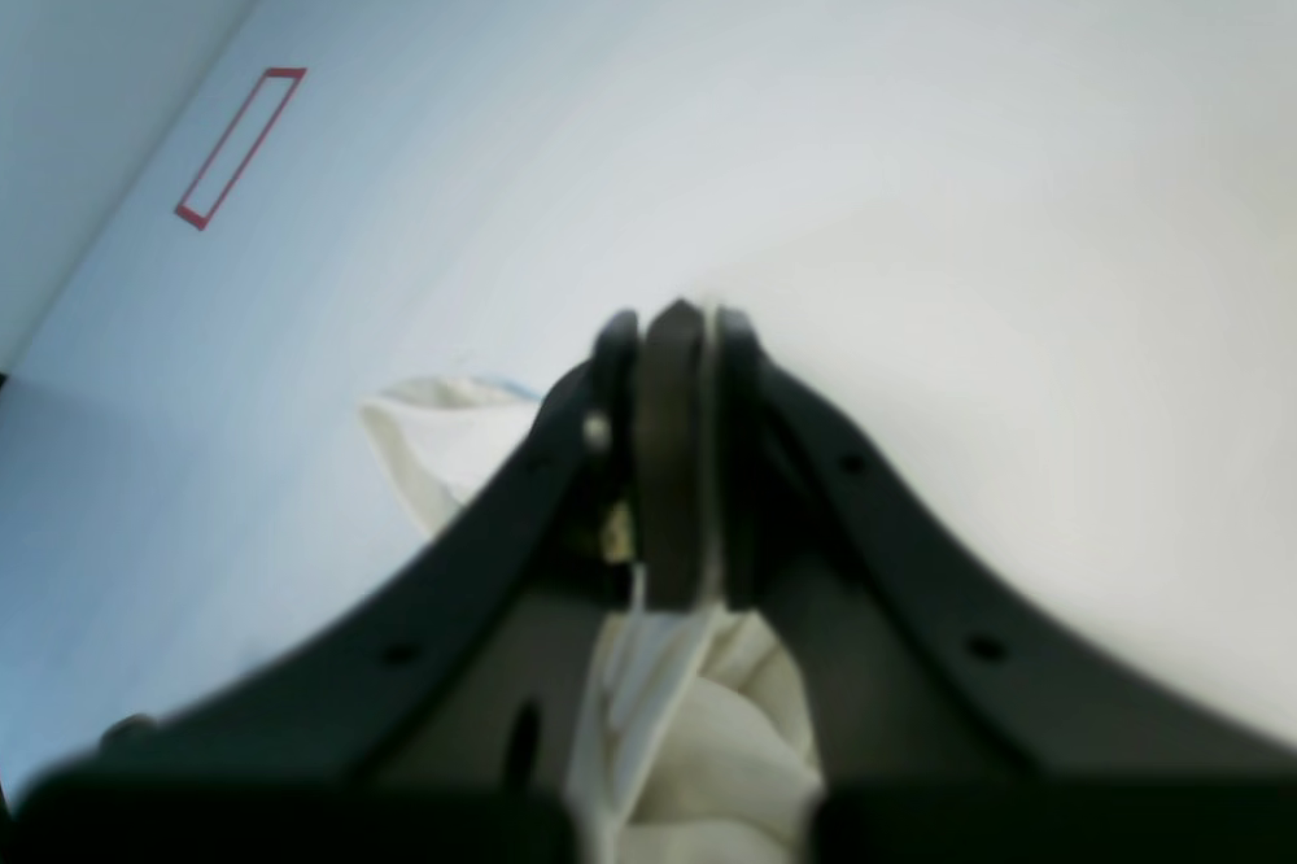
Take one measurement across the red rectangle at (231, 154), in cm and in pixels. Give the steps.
True span ≈ 16.6 cm
Opposite edges: (188, 221), (288, 68)
Span in the image = √((288 - 188)² + (221 - 68)²) = 183 px
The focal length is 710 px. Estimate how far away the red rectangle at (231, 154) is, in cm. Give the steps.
Depth = focal length · true span / span in the image = 710 · 16.6 / 183 = 64.4 cm
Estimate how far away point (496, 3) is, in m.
0.498
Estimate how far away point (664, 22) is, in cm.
39.2
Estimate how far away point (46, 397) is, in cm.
63.9
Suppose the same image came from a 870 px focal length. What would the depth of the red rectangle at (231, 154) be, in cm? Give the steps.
Depth = focal length · true span / span in the image = 870 · 16.6 / 183 = 78.9 cm
